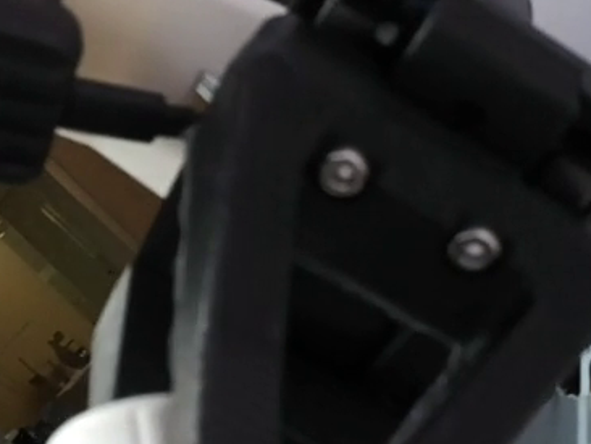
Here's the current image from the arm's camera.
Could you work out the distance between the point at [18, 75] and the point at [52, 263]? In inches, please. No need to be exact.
238 inches.
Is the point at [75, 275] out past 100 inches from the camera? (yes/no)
Yes.
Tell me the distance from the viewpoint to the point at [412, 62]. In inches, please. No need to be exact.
5 inches.
